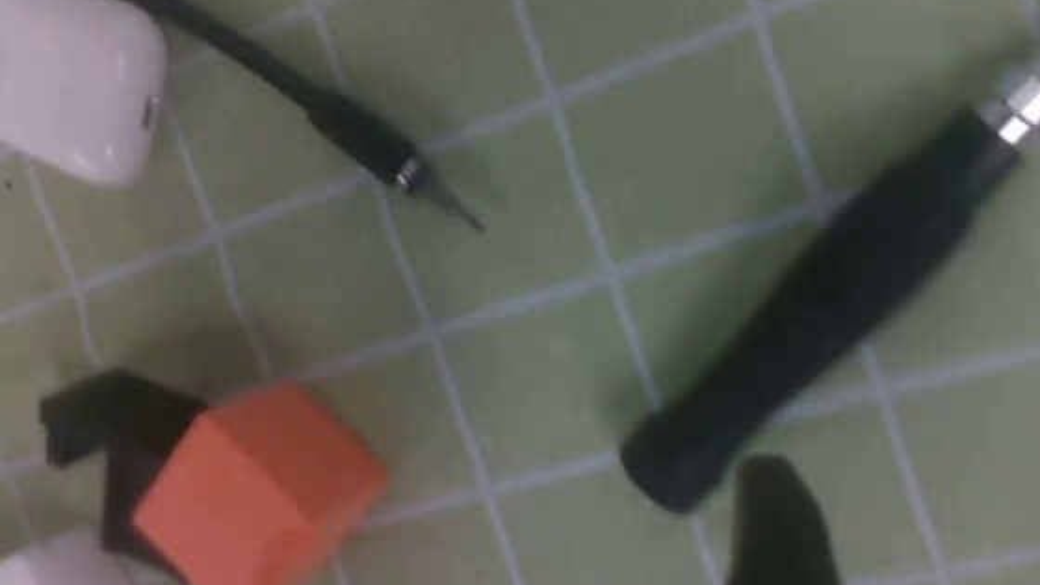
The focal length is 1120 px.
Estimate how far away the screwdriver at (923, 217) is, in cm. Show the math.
Actual span ≈ 2.0 cm
Edges: (881, 175), (953, 247)
Span in the image = √((953 - 881)² + (247 - 175)²) = 102 px
Distance = focal length × actual span / span in the image = 1120 × 2.0 / 102 = 22.0 cm
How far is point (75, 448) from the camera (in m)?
0.293
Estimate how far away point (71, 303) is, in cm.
31.0
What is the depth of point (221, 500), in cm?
26.1
